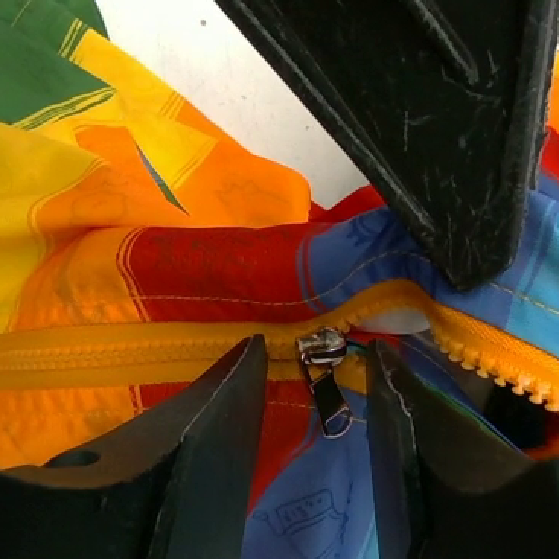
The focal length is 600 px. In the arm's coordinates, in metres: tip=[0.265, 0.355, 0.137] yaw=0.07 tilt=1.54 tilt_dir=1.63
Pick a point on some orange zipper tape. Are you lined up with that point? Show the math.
Orange zipper tape: pixel (81, 354)
Spot straight below the gripper: (313, 352)
Offset right in the image ≈ -0.056 m
Offset up in the image ≈ 0.006 m
Image right, in the arm's axes = (cos(yaw), sin(yaw)) = (cos(0.07), sin(0.07)) = (0.998, 0.070)
Image up, in the arm's axes = (-sin(yaw), cos(yaw)) = (-0.070, 0.998)
Move = offset right × image right + offset up × image up = -0.056 × (0.998, 0.070) + 0.006 × (-0.070, 0.998) = (-0.056, 0.002) m
Target = tip + move = (0.265, 0.355) + (-0.056, 0.002) = (0.209, 0.357) m
Distance to move = √((-0.056)² + 0.002²) = 0.056 m
Lined up (within 0.02 m)? 0.056 ≥ 0.02, so no
